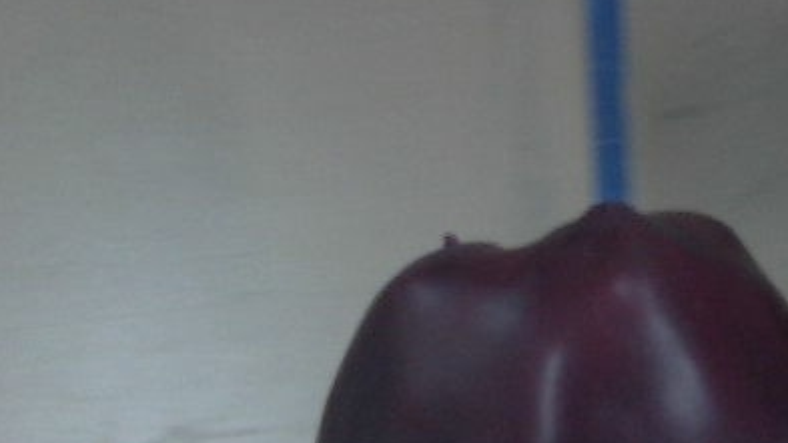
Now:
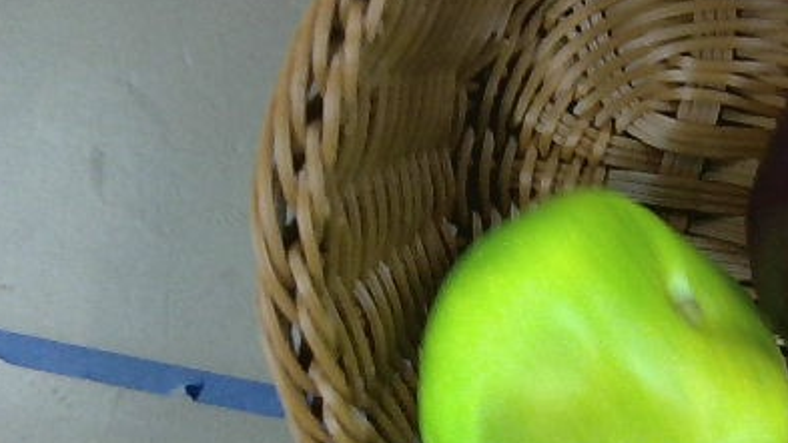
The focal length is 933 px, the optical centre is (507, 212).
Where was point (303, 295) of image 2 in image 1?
out of view
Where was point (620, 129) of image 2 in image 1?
out of view
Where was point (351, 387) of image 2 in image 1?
out of view
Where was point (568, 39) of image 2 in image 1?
out of view
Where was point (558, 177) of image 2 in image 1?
out of view
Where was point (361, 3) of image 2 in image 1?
out of view
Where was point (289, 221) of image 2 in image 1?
out of view
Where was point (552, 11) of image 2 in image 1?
out of view
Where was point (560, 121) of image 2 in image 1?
out of view
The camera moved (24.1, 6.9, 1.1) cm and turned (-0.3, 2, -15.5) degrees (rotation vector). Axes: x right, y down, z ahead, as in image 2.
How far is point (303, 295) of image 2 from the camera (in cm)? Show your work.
In image 1: out of view, so can't triangulate
Depth ≈ 19.6 cm
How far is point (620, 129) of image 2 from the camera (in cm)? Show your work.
In image 1: out of view, so can't triangulate
Depth ≈ 24.5 cm
